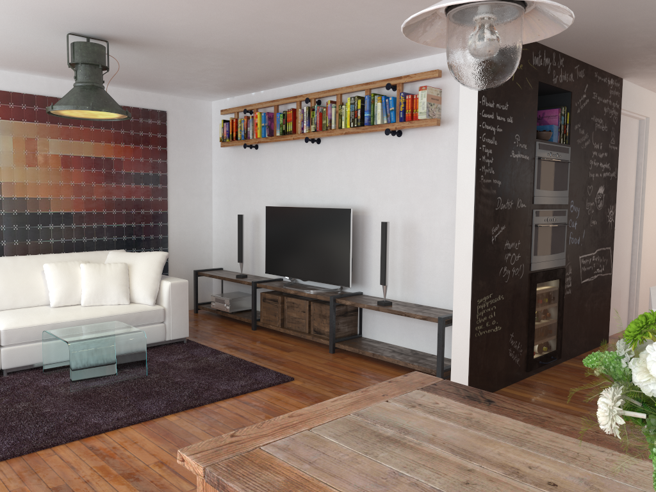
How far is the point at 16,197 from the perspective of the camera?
544cm

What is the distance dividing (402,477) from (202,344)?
4.21 m

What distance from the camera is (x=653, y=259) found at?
6295 mm

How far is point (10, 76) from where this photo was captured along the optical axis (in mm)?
5343

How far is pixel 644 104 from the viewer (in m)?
5.75

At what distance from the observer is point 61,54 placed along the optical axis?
4666 millimetres

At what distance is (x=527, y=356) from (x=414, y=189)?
1.59m

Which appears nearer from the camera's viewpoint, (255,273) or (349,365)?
(349,365)

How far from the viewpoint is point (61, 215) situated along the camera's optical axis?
18.8ft

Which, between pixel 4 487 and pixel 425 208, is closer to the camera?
pixel 4 487

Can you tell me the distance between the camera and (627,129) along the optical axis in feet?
18.8

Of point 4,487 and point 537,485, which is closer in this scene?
point 537,485

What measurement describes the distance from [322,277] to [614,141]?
9.75ft

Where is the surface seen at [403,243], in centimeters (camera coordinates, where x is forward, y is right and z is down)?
(483, 64, -2)

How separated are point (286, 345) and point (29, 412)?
7.47 feet

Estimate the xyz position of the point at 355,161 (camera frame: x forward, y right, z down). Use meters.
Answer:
(5.19, 0.25, -0.78)

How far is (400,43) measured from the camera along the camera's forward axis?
421cm

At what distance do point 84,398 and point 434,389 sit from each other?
2.76 m

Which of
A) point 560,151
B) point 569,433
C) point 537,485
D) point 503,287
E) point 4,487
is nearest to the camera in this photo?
point 537,485

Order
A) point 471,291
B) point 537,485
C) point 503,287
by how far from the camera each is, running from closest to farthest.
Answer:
point 537,485 < point 471,291 < point 503,287

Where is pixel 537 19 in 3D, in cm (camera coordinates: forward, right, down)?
(131, 48, -52)

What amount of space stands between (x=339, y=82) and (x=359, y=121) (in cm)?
63

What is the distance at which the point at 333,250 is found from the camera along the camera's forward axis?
518 centimetres
